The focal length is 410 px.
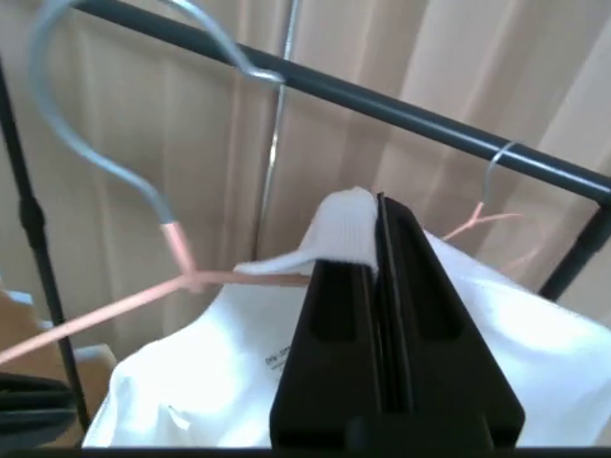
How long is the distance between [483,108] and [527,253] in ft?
0.841

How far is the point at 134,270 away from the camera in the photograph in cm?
111.0

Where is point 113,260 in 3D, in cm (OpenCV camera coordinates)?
(-49.9, 8.2, 112.6)

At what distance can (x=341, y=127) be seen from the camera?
0.692 metres

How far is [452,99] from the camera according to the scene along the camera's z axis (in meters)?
0.619

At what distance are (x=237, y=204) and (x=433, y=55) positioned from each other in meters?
0.462

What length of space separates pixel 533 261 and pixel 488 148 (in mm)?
417

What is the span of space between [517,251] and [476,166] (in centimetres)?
17.0

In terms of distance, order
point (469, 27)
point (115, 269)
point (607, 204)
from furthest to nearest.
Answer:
point (115, 269)
point (469, 27)
point (607, 204)

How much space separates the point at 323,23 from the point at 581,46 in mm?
357

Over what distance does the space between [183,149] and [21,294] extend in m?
1.118

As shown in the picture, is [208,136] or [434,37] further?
[208,136]

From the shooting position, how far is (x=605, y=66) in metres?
0.513

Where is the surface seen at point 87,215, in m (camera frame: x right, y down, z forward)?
(-0.539, -0.033, 1.072)

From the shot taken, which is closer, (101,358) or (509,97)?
(509,97)

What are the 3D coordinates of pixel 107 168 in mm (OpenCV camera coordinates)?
(-414, -127, 906)

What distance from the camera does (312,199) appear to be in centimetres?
78.7

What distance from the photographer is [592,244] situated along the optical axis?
36.2 cm

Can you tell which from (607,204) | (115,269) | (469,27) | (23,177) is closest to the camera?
(607,204)

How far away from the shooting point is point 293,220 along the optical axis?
0.827 m

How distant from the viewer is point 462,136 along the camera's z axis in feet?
1.188

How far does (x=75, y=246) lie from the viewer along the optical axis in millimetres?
1161
